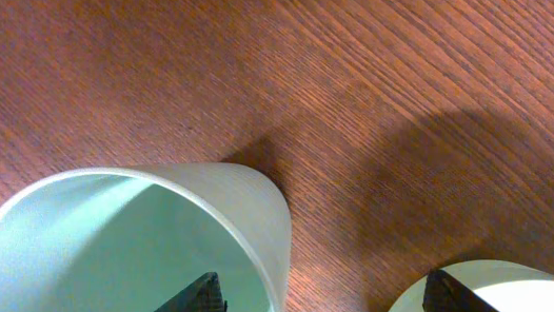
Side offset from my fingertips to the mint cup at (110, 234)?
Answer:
Left by 8 cm
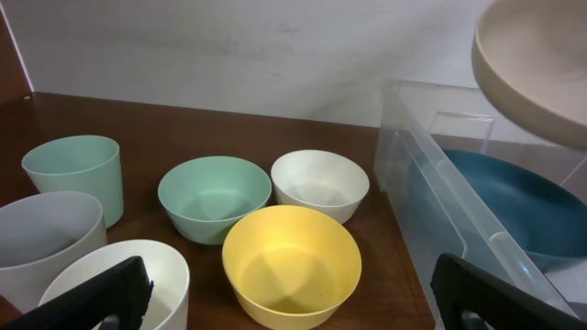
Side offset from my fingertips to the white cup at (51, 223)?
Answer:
Left by 20 cm
